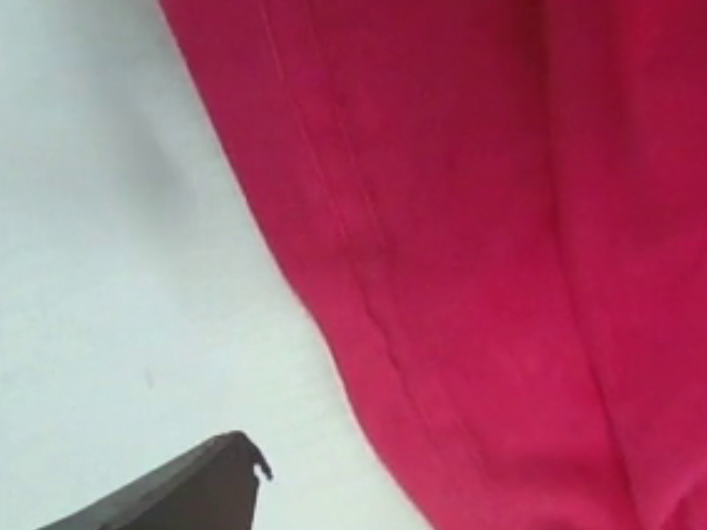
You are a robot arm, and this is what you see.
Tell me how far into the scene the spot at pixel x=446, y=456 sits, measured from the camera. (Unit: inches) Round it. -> Depth: 10 inches.
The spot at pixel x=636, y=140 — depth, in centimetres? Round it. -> Somewhere near 18 centimetres.
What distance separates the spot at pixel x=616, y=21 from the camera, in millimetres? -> Approximately 173 millimetres.
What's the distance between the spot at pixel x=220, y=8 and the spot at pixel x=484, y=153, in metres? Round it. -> Roughly 0.06 metres.
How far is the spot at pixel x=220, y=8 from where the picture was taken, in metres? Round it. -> I'd say 0.17 metres.
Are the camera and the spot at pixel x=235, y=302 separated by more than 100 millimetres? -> yes
